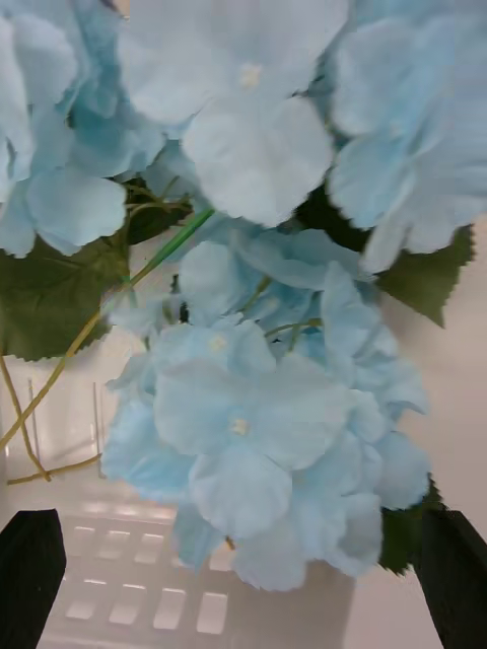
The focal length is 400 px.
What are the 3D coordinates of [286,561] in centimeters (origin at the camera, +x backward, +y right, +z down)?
(-13.5, 1.6, 8.1)

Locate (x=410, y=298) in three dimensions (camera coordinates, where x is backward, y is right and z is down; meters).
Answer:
(-0.189, 0.081, -0.012)

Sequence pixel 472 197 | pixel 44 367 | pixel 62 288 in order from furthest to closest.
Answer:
1. pixel 44 367
2. pixel 62 288
3. pixel 472 197

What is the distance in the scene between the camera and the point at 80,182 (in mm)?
124

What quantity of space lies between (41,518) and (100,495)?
21.2 centimetres

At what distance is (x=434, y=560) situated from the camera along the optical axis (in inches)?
3.65

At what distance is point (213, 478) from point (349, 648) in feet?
0.940

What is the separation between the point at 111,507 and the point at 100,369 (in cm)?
10.4

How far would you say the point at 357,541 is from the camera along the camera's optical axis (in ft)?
0.470

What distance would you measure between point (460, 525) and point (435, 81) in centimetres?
10.8

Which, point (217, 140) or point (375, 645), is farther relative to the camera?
point (375, 645)

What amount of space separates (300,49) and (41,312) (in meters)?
0.198

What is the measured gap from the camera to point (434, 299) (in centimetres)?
18.9

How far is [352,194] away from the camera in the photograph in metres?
0.114

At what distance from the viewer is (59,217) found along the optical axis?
12.6 cm

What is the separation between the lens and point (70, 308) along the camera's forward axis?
0.235 m

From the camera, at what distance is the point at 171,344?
0.465 feet

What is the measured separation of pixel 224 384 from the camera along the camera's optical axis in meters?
0.131

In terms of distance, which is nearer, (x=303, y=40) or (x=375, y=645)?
(x=303, y=40)

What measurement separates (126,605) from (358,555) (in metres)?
0.161

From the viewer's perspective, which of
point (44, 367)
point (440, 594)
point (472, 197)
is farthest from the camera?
point (44, 367)

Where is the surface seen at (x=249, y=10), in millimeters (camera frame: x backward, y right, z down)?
(-92, 2, -74)
